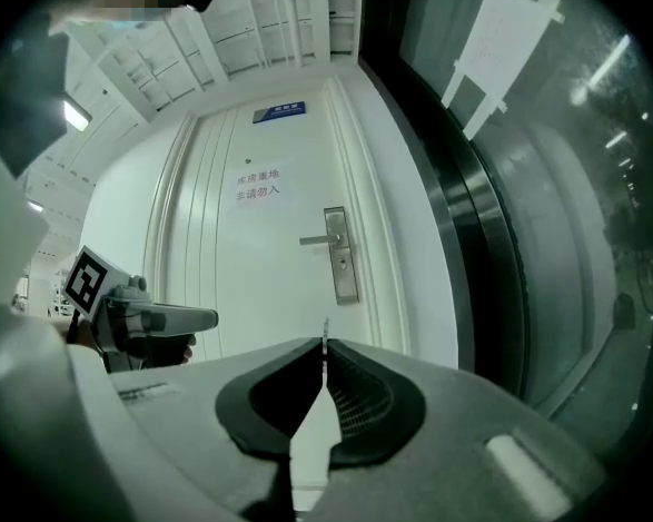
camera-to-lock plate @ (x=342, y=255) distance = 0.54 m
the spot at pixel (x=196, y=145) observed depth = 0.66 m
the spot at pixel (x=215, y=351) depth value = 0.51 m
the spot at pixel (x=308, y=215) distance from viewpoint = 0.57 m
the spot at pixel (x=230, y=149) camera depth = 0.64 m
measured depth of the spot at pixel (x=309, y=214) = 0.57 m
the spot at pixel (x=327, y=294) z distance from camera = 0.53 m
